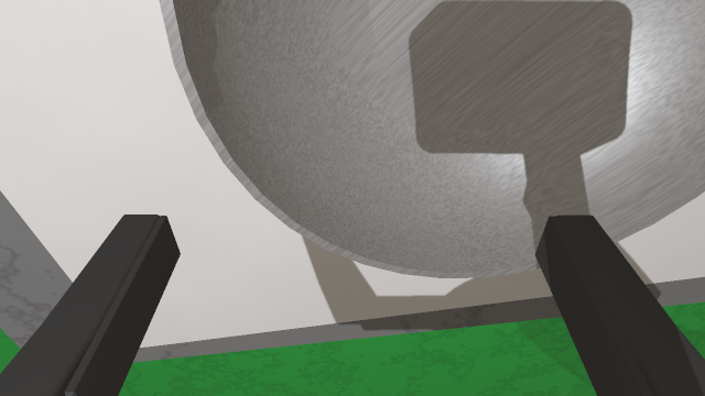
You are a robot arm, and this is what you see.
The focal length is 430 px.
**Distance of the bowl at (449, 119) from the lens? Round it. Write numbers in words.**
Seventeen centimetres.

**Is the surface at (167, 174) nearer the camera than the surface at (669, 132) is? Write 1 for yes and 0 for no.**
0

**Based on this photo, what's the distance between the bowl at (449, 119) and the surface at (357, 327)? Round it. Write numbers in words.**
Fourteen centimetres.

**I want to know how far the surface at (626, 123) is from the camera. Round it. Write numbers in words.**
Fifteen centimetres.

**For the surface at (357, 327) and the surface at (528, 51), whose distance to the camera is larger?**
The surface at (357, 327).

